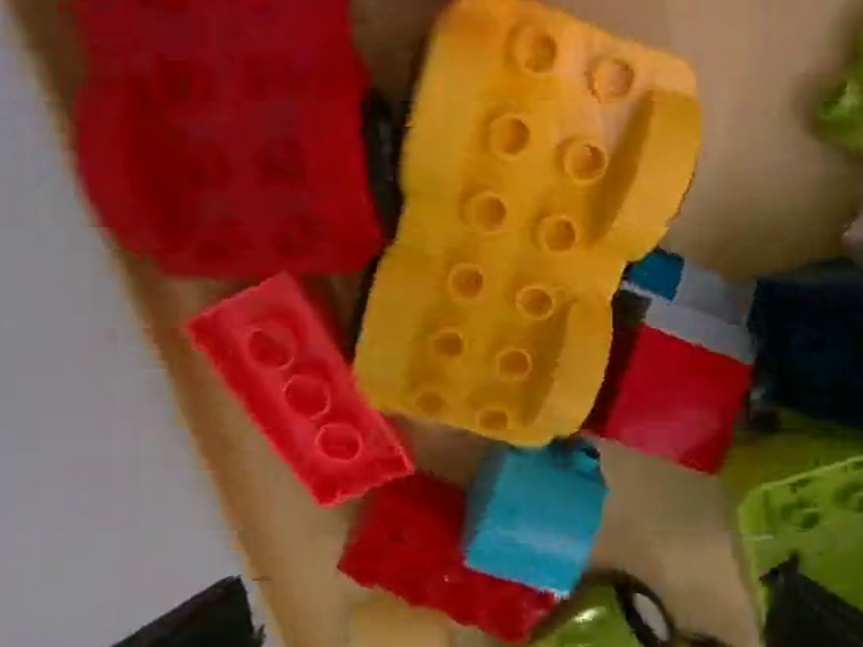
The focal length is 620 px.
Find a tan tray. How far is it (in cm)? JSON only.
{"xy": [772, 198], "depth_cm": 15.9}
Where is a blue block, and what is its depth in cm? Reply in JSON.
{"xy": [537, 501], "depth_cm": 17.0}
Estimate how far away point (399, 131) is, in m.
0.13
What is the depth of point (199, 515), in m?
0.21
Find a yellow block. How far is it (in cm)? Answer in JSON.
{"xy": [554, 134], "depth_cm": 13.0}
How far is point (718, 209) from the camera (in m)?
0.16
